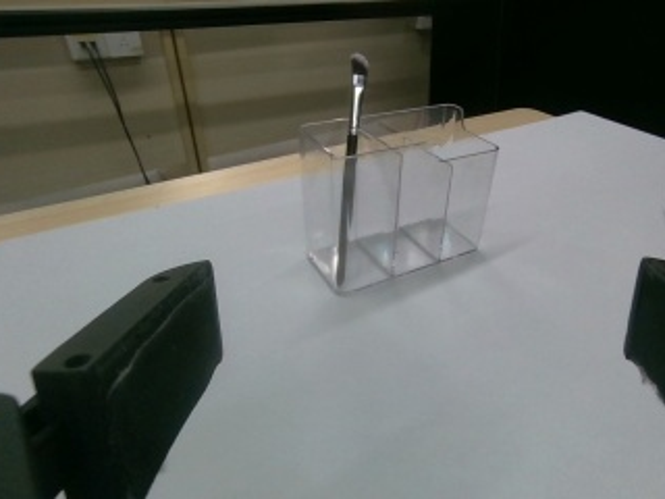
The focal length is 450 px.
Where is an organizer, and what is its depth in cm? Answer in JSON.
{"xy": [418, 167], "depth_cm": 28.1}
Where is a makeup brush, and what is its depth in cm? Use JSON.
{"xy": [358, 61], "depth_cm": 29.7}
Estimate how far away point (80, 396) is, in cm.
5.6
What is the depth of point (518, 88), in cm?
143.6
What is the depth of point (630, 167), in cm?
51.0
